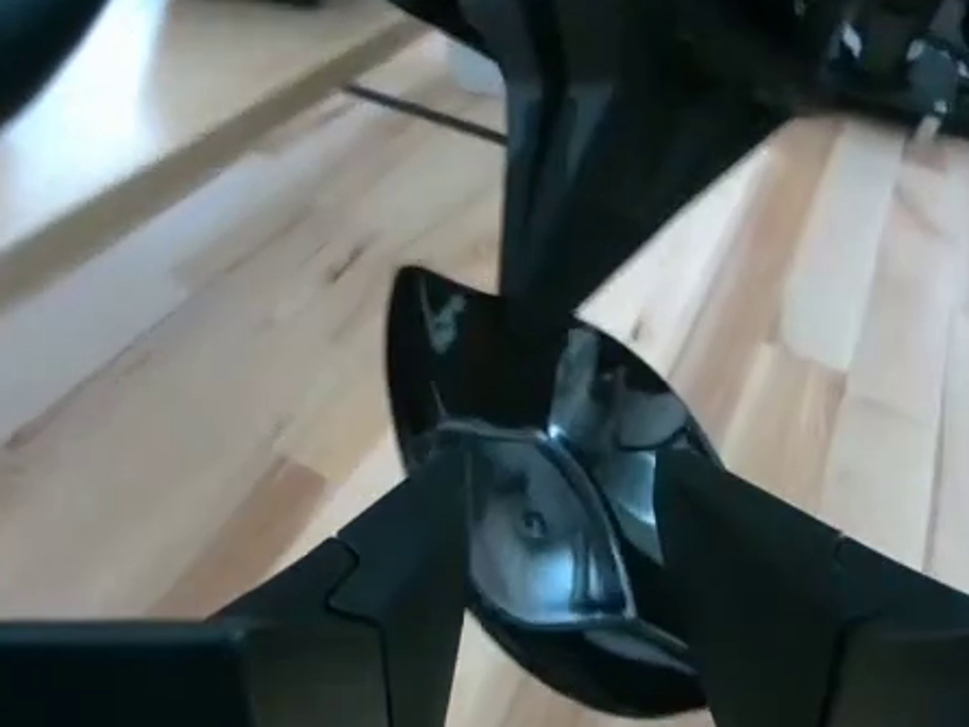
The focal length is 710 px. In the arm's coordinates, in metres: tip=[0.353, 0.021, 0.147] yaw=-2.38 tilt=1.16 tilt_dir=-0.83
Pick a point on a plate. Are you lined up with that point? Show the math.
Plate: at (543, 508)
Where the gripper would land, going straight down: (554, 563)
Offset right in the picture ≈ -0.002 m
Offset up in the picture ≈ 0.013 m
Picture right, in the arm's axes = (cos(yaw), sin(yaw)) = (cos(-2.38), sin(-2.38)) = (-0.724, -0.690)
Picture up, in the arm's axes = (-sin(yaw), cos(yaw)) = (0.690, -0.724)
Move = offset right · picture right + offset up · picture up = -0.002 · (-0.724, -0.690) + 0.013 · (0.690, -0.724) = (0.010, -0.008) m
Goal = tip + move = (0.353, 0.021) + (0.010, -0.008) = (0.363, 0.013) m
Distance to move = √(0.010² + (-0.008)²) = 0.013 m
Lined up (within 0.02 m)? 0.013 < 0.02, so yes
